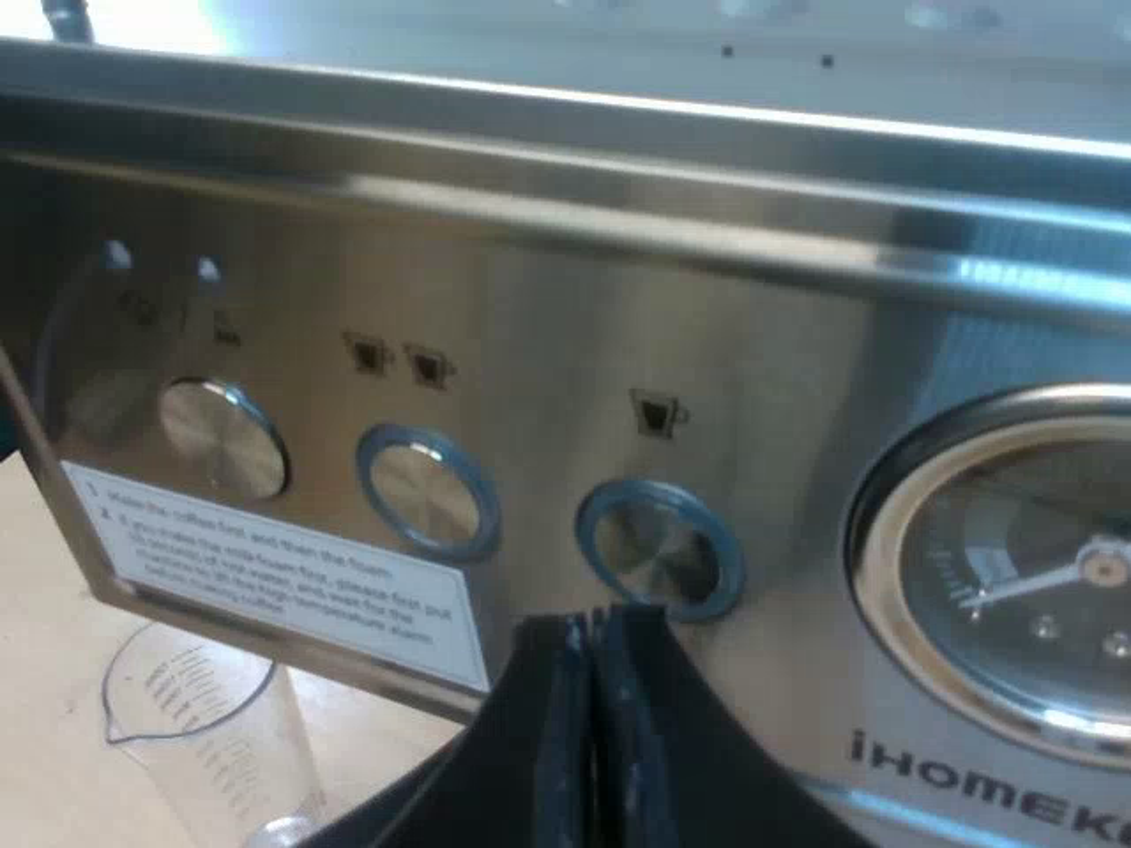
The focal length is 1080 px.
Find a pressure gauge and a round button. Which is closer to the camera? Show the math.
Pressure gauge: at (992, 543), depth ≈ 10.5 cm
Round button: at (214, 424), depth ≈ 14.0 cm
Depths: 10.5 < 14.0
Closer: pressure gauge
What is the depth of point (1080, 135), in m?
0.083
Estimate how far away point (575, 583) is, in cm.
13.1
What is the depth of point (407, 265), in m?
0.111
